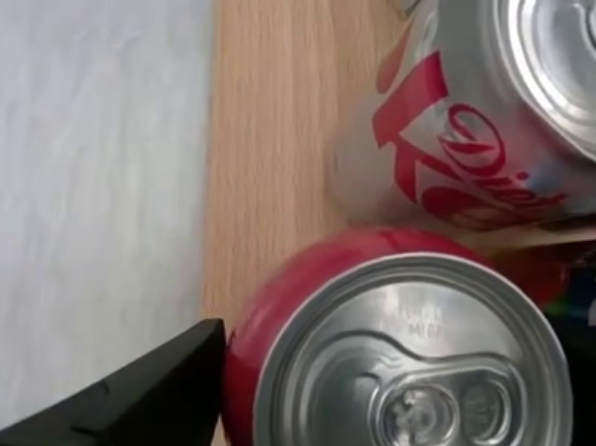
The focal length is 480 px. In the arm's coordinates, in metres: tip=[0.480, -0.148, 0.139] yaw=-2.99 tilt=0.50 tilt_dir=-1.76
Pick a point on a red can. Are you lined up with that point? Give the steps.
Red can: pixel (400, 399)
Where the gripper would land: (379, 348)
Offset right in the picture ≈ -0.004 m
Offset up in the picture ≈ -0.007 m
Picture right, in the arm's axes = (cos(yaw), sin(yaw)) = (cos(-2.99), sin(-2.99)) = (-0.989, -0.151)
Picture up, in the arm's axes = (-sin(yaw), cos(yaw)) = (0.151, -0.989)
Move = offset right · picture right + offset up · picture up = -0.004 · (-0.989, -0.151) + (-0.007) · (0.151, -0.989) = (0.003, 0.008) m
New position = tip + move = (0.480, -0.148) + (0.003, 0.008) = (0.483, -0.140) m
Distance to move = √(0.003² + 0.008²) = 0.009 m
Lined up (within 0.02 m)? 0.009 < 0.02, so yes
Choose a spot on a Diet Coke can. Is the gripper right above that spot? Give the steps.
Diet Coke can: pixel (555, 102)
Where the gripper would land: (379, 348)
Offset right in the picture ≈ 0.028 m
Offset up in the picture ≈ 0.048 m
Picture right, in the arm's axes = (cos(yaw), sin(yaw)) = (cos(-2.99), sin(-2.99)) = (-0.989, -0.151)
Picture up, in the arm's axes = (-sin(yaw), cos(yaw)) = (0.151, -0.989)
Move = offset right · picture right + offset up · picture up = 0.028 · (-0.989, -0.151) + 0.048 · (0.151, -0.989) = (-0.020, -0.052) m
New position = tip + move = (0.480, -0.148) + (-0.020, -0.052) = (0.460, -0.200) m
Distance to move = √((-0.020)² + (-0.052)²) = 0.056 m
Lined up (within 0.02 m)? 0.056 ≥ 0.02, so no
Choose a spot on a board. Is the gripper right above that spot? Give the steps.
Board: pixel (266, 163)
Where the gripper would land: (379, 348)
Offset right in the picture ≈ -0.023 m
Offset up in the picture ≈ 0.071 m
Picture right, in the arm's axes = (cos(yaw), sin(yaw)) = (cos(-2.99), sin(-2.99)) = (-0.989, -0.151)
Picture up, in the arm's axes = (-sin(yaw), cos(yaw)) = (0.151, -0.989)
Move = offset right · picture right + offset up · picture up = -0.023 · (-0.989, -0.151) + 0.071 · (0.151, -0.989) = (0.033, -0.067) m
New position = tip + move = (0.480, -0.148) + (0.033, -0.067) = (0.513, -0.215) m
Distance to move = √(0.033² + (-0.067)²) = 0.075 m
Lined up (within 0.02 m)? 0.075 ≥ 0.02, so no
